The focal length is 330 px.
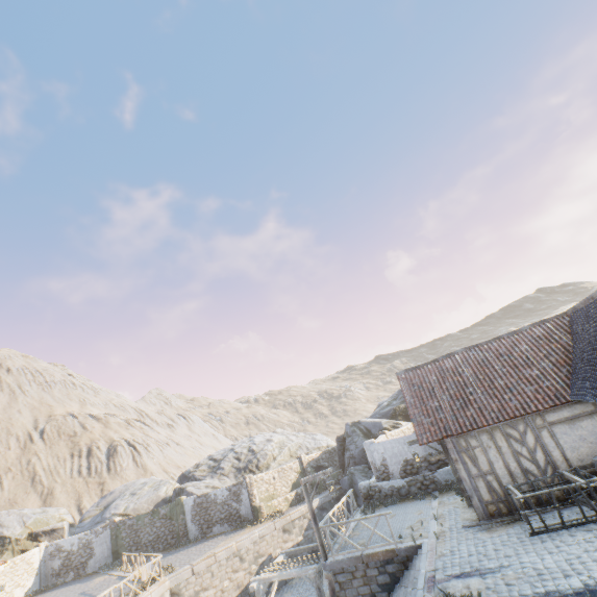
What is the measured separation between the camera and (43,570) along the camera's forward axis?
1013 inches

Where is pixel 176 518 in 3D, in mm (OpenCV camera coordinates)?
(-9816, 17714, 26211)

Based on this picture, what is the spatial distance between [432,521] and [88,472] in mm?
56912

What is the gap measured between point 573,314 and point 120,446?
65162 millimetres

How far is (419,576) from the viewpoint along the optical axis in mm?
9588

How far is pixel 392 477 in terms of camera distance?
19.2 metres

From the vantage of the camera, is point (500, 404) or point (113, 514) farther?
point (113, 514)

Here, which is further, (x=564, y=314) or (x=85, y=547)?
(x=85, y=547)

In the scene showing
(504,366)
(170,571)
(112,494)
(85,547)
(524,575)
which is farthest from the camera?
(112,494)

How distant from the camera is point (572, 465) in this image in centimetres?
1140

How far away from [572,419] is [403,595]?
317 inches

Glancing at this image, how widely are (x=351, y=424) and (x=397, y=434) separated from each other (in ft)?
19.4

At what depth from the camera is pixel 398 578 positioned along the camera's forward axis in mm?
11963

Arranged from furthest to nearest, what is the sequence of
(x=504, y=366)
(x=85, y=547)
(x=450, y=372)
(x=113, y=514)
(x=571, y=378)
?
(x=113, y=514) → (x=85, y=547) → (x=450, y=372) → (x=504, y=366) → (x=571, y=378)

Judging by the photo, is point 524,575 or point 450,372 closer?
point 524,575

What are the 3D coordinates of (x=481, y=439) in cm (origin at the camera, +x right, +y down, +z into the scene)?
(678, 526, 1252)

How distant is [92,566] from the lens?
26112mm

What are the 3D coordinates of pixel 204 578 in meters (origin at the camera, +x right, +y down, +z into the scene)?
(-5.29, 15.78, 18.33)

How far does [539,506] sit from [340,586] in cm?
770

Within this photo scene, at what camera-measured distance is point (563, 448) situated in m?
11.6

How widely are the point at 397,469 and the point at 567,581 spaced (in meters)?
12.2

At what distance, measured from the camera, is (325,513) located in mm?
25380

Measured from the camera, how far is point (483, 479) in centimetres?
1216
